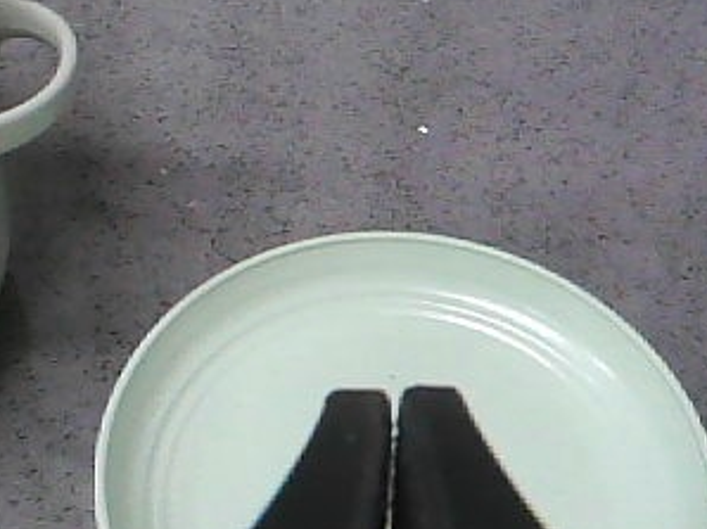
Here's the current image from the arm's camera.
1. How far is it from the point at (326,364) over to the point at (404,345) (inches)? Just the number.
1.2
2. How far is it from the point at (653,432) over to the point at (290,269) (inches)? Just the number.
5.6
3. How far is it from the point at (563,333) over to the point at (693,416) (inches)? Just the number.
2.2
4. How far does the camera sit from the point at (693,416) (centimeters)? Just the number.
39.7
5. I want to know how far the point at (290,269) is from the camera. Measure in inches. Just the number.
17.2
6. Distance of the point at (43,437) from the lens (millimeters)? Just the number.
409
